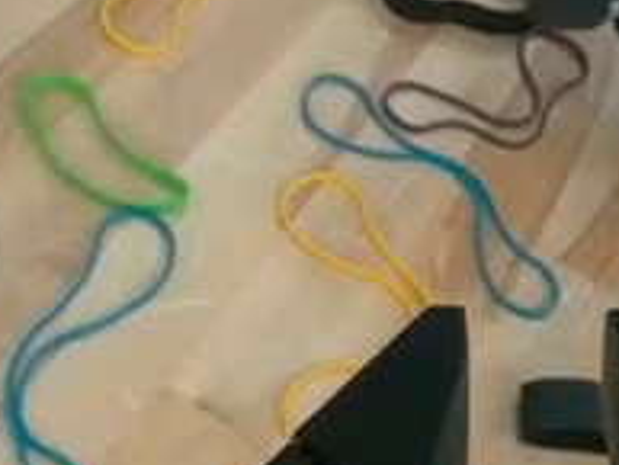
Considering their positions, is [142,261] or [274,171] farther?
[274,171]

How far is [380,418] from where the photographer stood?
0.079m

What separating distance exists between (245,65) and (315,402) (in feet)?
0.504

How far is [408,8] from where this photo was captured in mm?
486

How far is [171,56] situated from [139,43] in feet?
0.044

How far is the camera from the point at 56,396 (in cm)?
33.3

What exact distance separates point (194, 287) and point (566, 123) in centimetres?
20.4

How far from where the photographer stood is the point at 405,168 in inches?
17.00

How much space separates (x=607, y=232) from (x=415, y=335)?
1.202 feet

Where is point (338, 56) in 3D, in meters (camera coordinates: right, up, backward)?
(0.014, 0.078, -0.460)

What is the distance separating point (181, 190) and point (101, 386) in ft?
0.276

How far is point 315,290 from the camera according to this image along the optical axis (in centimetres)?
38.3

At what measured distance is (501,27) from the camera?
49.9 cm

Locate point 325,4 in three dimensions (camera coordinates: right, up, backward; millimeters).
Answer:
(9, 104, -478)

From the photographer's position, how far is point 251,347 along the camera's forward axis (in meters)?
0.362

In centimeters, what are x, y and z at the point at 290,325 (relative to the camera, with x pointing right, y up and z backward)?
(-0.5, -3.2, -37.2)

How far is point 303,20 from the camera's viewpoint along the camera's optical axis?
0.467 m

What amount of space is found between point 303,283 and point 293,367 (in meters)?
0.035

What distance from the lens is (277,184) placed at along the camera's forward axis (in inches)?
16.04
